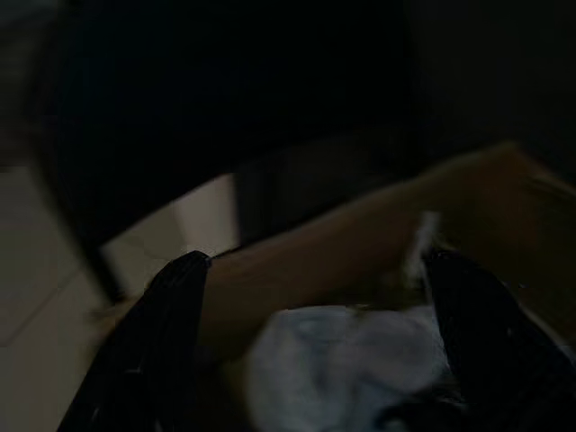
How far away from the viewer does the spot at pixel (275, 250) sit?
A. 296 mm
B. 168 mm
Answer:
A. 296 mm
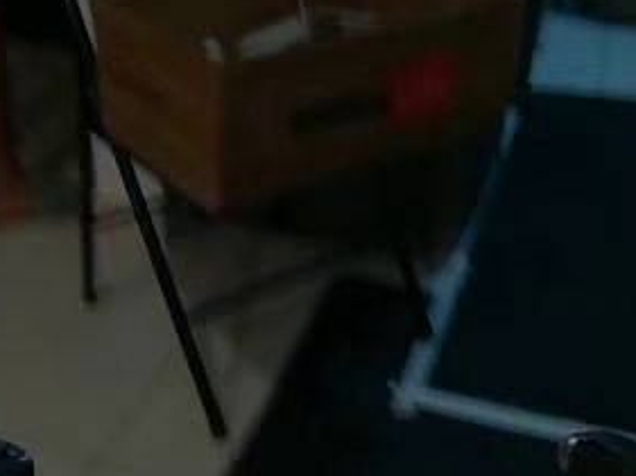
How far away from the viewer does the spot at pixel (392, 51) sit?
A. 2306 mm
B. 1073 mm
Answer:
B. 1073 mm
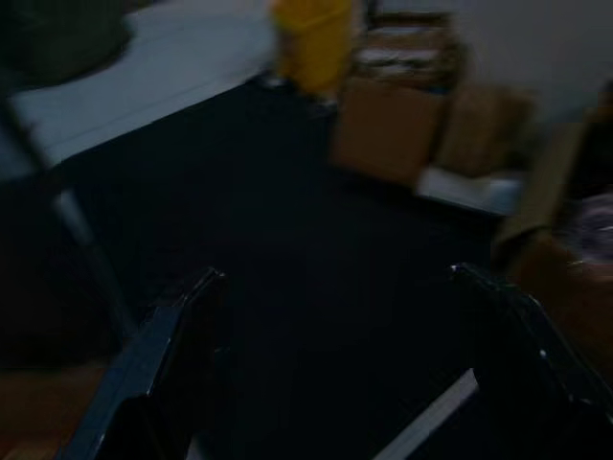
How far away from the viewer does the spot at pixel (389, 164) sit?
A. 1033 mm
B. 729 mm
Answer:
A. 1033 mm
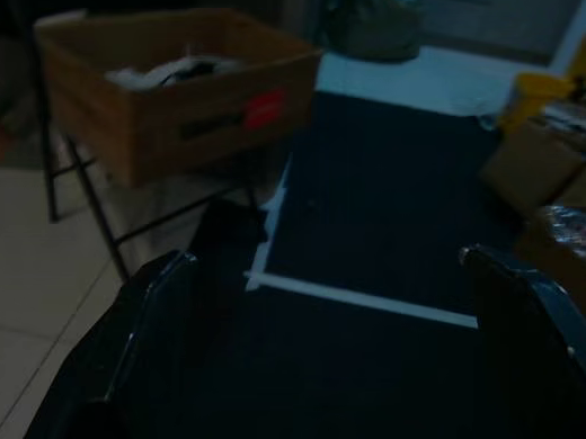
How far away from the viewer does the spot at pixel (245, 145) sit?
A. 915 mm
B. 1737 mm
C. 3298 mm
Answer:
A. 915 mm
